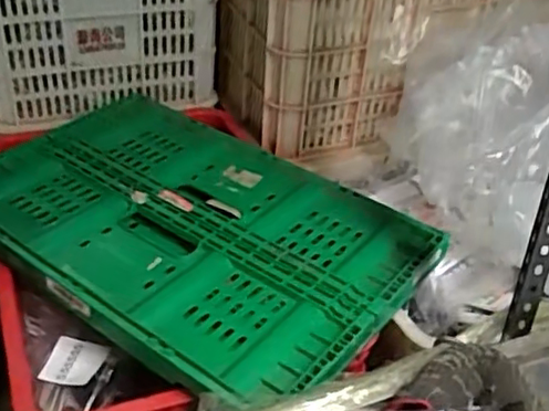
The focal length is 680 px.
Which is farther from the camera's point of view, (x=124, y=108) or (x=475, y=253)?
(x=124, y=108)

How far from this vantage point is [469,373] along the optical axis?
2.100 feet

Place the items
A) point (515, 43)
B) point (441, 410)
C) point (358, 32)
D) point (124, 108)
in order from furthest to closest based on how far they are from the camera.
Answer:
point (124, 108)
point (358, 32)
point (515, 43)
point (441, 410)

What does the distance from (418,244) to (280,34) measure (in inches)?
16.54

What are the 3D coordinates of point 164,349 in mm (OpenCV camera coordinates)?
(-119, 156, 732)

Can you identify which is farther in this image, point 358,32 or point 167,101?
point 167,101

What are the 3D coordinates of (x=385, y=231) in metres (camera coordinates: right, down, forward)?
(0.152, 0.036, 0.941)

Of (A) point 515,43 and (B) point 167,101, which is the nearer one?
(A) point 515,43

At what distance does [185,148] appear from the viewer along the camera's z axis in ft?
3.716

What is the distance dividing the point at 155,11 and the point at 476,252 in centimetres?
71.2

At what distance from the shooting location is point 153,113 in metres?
1.213

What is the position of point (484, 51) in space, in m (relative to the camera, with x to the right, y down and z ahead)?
(0.311, -0.230, 1.015)

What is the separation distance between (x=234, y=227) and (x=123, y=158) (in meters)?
0.257

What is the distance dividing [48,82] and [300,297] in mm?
672

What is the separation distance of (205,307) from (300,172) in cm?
33.8

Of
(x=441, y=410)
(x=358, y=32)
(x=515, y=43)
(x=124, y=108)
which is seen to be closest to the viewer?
(x=441, y=410)

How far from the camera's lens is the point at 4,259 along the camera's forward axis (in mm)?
870

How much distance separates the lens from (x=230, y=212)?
3.172ft

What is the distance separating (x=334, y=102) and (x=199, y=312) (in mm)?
493

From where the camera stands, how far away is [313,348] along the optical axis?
756 mm

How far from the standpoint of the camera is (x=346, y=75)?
1.161 m

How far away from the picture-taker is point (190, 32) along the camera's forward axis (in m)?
1.284

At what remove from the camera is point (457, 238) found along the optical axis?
0.999 meters
